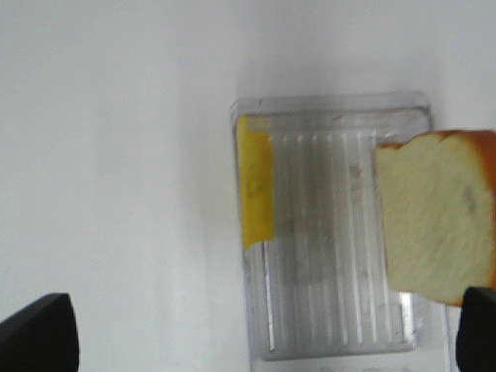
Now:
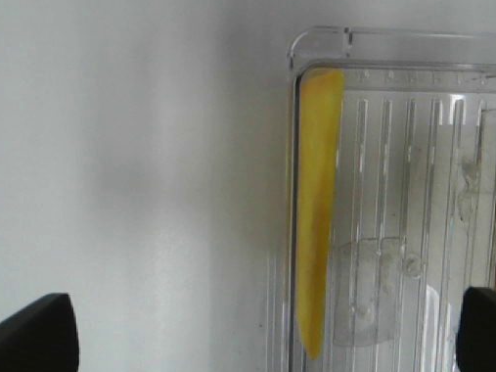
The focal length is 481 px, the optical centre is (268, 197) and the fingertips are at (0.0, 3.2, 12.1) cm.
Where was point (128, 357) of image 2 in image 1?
[156, 297]
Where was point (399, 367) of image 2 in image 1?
[328, 299]
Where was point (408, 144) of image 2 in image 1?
[315, 161]
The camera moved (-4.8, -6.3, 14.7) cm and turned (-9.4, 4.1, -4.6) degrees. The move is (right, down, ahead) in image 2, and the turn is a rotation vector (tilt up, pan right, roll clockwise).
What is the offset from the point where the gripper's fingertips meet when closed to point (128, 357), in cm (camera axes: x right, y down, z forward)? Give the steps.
In image 1: (156, 297)
Lens distortion: small
Without the rotation = (156, 297) rotated by (9.4, -4.1, 4.6) degrees = (117, 207)
Disparity in y = 207 − 357 = -150 px
Pixels from centre = 207 − 197 = 10 px
Depth = (focal length × move down − pixels from centre × move ahead) / disparity = (481 × (-6.3) − 10 × 14.7) / (-150) = (-3030.3 − 147) / (-150) = -3177.3 / (-150) = 21.2 cm
Right of the camera = (x − centre x) × depth / focal length = (128 − 268) × 21.2 / 481 = -6.2 cm
Down from the camera = (y − centre y) × depth / focal length = (357 − 197) × 21.2 / 481 = 7.1 cm
Offset = (right, down, depth) − fingertips = (-6.2, 7.1, 21.2) − (0.0, 3.2, 12.1) = (-6.2, 3.9, 9.1) cm
Between the fingers? no
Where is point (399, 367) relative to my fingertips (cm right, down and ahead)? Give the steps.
In image 1: (328, 299)
Lens distortion: small
Without the rotation = (328, 299) rotated by (9.4, -4.1, 4.6) degrees = (287, 221)
Disparity in y = 221 − 367 = -146 px
Pixels from centre = 221 − 197 = 24 px
Depth = (focal length × move down − pixels from centre × move ahead) / disparity = (481 × (-6.3) − 24 × 14.7) / (-146) = (-3030.3 − 352.8) / (-146) = -3383.1 / (-146) = 23.2 cm
Right of the camera = (x − centre x) × depth / focal length = (399 − 268) × 23.2 / 481 = 6.3 cm
Down from the camera = (y − centre y) × depth / focal length = (367 − 197) × 23.2 / 481 = 8.2 cm
Offset = (right, down, depth) − fingertips = (6.3, 8.2, 23.2) − (0.0, 3.2, 12.1) = (6.3, 5.0, 11.1) cm
Between the fingers? no
